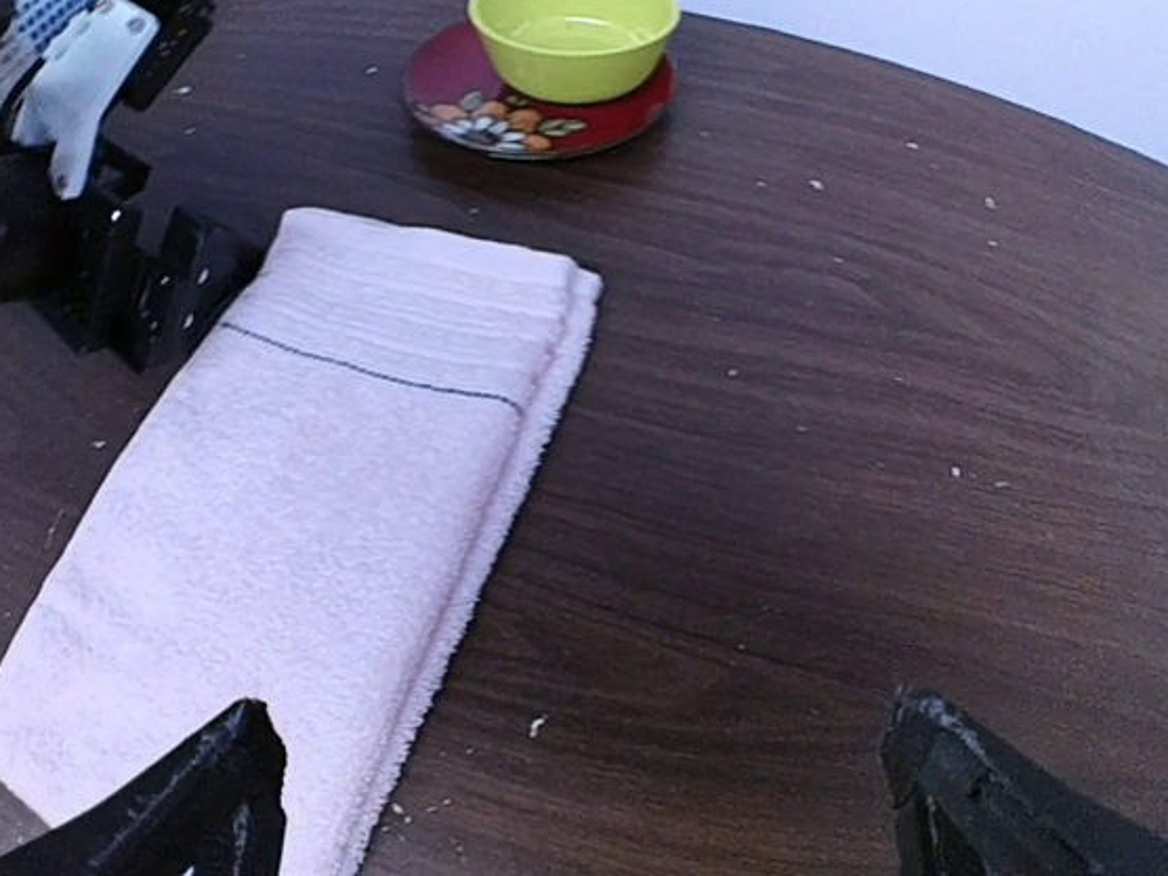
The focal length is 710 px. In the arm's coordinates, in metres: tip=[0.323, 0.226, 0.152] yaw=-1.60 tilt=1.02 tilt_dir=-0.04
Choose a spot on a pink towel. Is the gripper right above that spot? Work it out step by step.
Pink towel: pixel (286, 545)
Where the gripper would land: (583, 778)
Offset right in the picture ≈ -0.105 m
Offset up in the picture ≈ 0.076 m
Picture right, in the arm's axes = (cos(yaw), sin(yaw)) = (cos(-1.60), sin(-1.60)) = (-0.029, -1.000)
Picture up, in the arm's axes = (-sin(yaw), cos(yaw)) = (1.000, -0.029)
Move = offset right * picture right + offset up * picture up = -0.105 * (-0.029, -1.000) + 0.076 * (1.000, -0.029) = (0.079, 0.103) m
Goal = tip + move = (0.323, 0.226) + (0.079, 0.103) = (0.402, 0.329) m
Length of the move = sqrt(0.079^2 + 0.103^2) = 0.130 m
Lined up (within 0.02 m)? 0.130 >= 0.02, so no
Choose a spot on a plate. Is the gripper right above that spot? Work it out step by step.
Plate: pixel (461, 99)
Where the gripper would land: (583, 778)
Offset right in the picture ≈ -0.065 m
Offset up in the picture ≈ 0.336 m
Picture right, in the arm's axes = (cos(yaw), sin(yaw)) = (cos(-1.60), sin(-1.60)) = (-0.029, -1.000)
Picture up, in the arm's axes = (-sin(yaw), cos(yaw)) = (1.000, -0.029)
Move = offset right * picture right + offset up * picture up = -0.065 * (-0.029, -1.000) + 0.336 * (1.000, -0.029) = (0.338, 0.055) m
Goal = tip + move = (0.323, 0.226) + (0.338, 0.055) = (0.661, 0.281) m
Length of the move = sqrt(0.338^2 + 0.055^2) = 0.342 m
Lined up (within 0.02 m)? 0.342 >= 0.02, so no
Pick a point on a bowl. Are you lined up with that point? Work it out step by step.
Bowl: pixel (576, 34)
Where the gripper would land: (583, 778)
Offset right in the picture ≈ 0.001 m
Offset up in the picture ≈ 0.382 m
Picture right, in the arm's axes = (cos(yaw), sin(yaw)) = (cos(-1.60), sin(-1.60)) = (-0.029, -1.000)
Picture up, in the arm's axes = (-sin(yaw), cos(yaw)) = (1.000, -0.029)
Move = offset right * picture right + offset up * picture up = 0.001 * (-0.029, -1.000) + 0.382 * (1.000, -0.029) = (0.382, -0.012) m
Goal = tip + move = (0.323, 0.226) + (0.382, -0.012) = (0.705, 0.214) m
Length of the move = sqrt(0.382^2 + (-0.012)^2) = 0.382 m
Lined up (within 0.02 m)? 0.382 >= 0.02, so no
